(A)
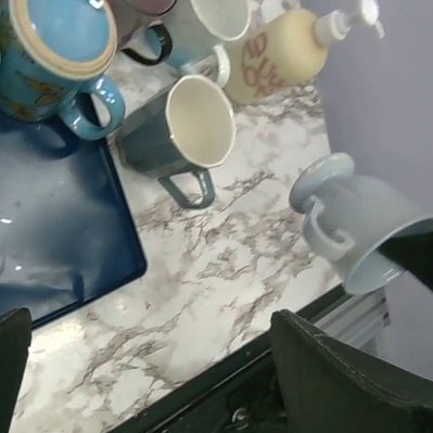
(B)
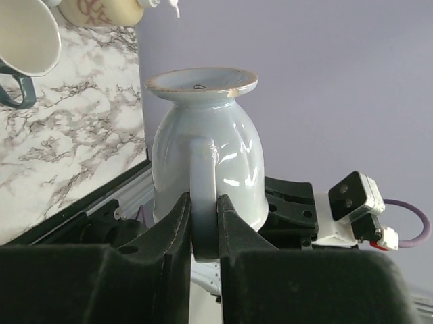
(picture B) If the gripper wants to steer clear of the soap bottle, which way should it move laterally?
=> right
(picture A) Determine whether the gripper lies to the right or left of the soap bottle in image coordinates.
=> left
